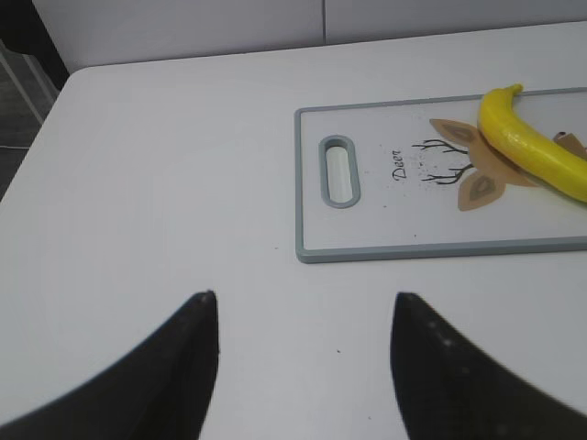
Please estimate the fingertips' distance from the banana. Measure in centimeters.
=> Estimated at 39.9 cm.
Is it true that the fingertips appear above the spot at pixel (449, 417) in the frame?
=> Yes.
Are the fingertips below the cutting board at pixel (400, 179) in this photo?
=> Yes.
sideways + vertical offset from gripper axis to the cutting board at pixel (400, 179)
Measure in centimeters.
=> The gripper should go 10.4 cm to the right and 6.5 cm down.
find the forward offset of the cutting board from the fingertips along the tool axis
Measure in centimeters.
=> 35.0 cm.
